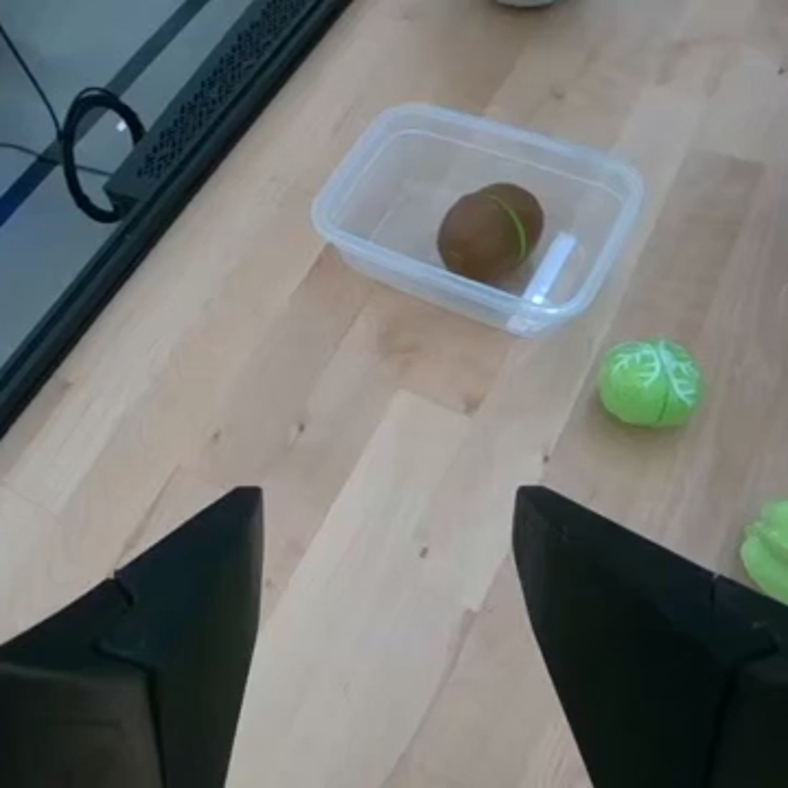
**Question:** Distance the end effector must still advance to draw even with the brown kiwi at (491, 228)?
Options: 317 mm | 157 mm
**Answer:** 317 mm

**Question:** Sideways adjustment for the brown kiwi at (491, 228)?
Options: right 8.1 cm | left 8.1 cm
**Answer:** right 8.1 cm

